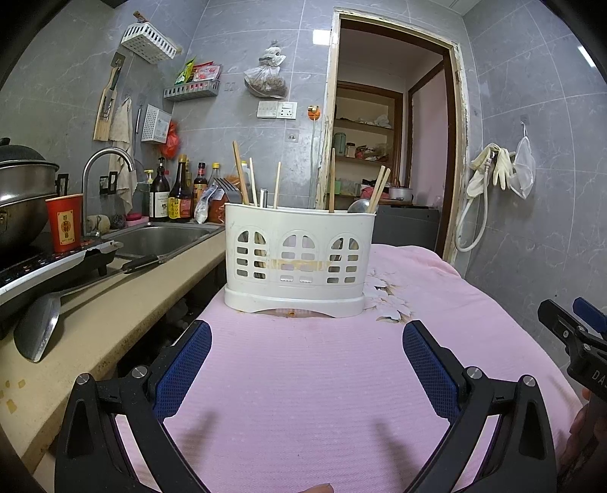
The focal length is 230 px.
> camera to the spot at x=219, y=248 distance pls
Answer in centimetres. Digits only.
52.0
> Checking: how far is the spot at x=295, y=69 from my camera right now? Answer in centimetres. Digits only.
82.0
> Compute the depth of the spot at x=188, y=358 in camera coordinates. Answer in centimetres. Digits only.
8.3
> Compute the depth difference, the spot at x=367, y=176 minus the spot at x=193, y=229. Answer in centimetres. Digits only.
148.7
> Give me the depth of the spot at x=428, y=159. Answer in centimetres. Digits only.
156.4
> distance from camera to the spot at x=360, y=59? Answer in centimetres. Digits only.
163.7
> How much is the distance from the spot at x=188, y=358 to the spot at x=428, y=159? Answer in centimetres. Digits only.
198.9
